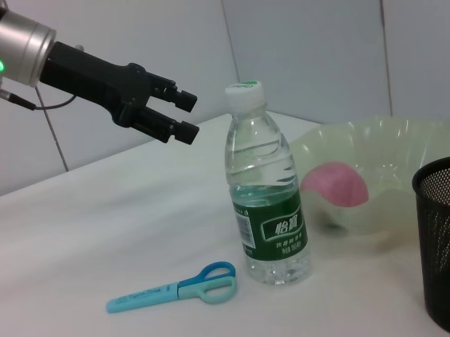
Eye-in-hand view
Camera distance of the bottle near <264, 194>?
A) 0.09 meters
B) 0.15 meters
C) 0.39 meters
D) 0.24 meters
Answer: C) 0.39 meters
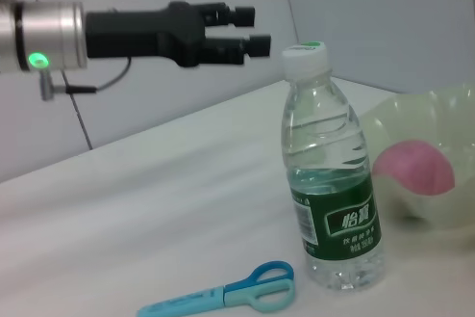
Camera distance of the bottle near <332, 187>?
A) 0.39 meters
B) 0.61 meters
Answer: A) 0.39 meters
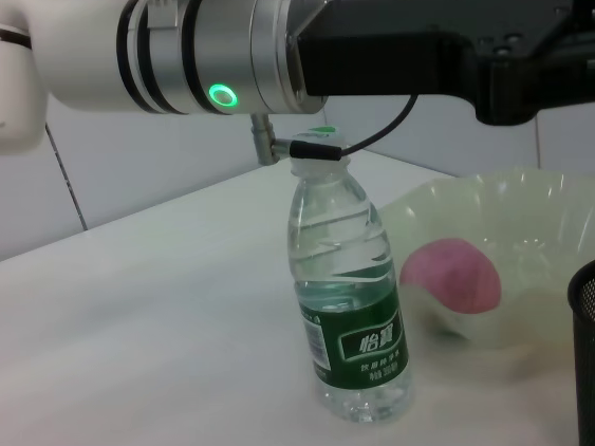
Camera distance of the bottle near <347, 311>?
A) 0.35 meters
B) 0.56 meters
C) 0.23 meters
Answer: A) 0.35 meters
